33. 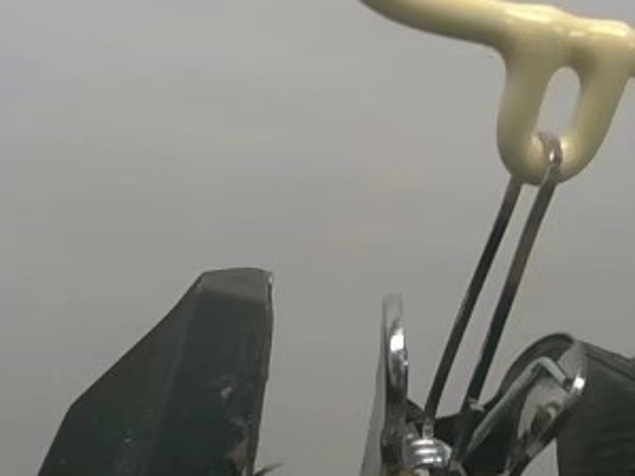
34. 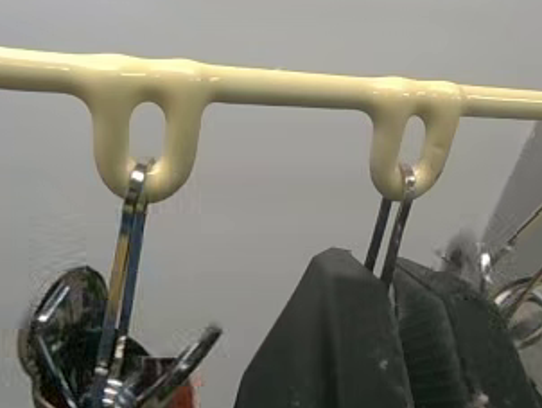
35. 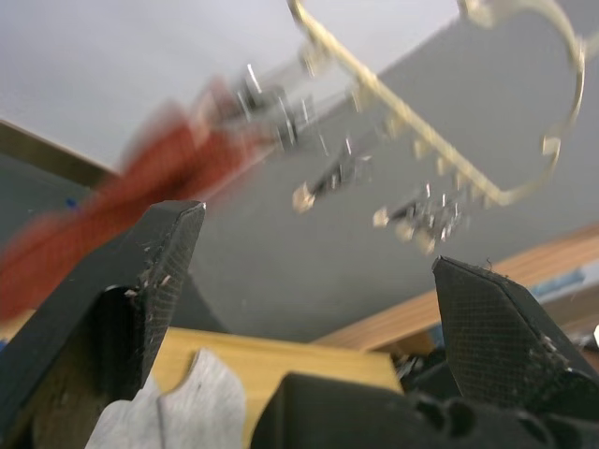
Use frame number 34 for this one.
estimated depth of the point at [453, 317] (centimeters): 8.1
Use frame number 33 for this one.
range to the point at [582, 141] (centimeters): 16.1
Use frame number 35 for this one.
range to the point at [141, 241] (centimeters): 7.1
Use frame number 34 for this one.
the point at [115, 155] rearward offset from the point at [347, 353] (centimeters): 4.5
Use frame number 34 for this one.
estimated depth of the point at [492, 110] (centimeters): 13.1
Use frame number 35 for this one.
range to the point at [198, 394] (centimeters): 37.7
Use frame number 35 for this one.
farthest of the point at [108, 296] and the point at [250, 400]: point at [250, 400]
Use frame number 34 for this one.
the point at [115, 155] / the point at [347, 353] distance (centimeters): 5.9
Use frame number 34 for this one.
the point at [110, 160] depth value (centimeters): 11.6
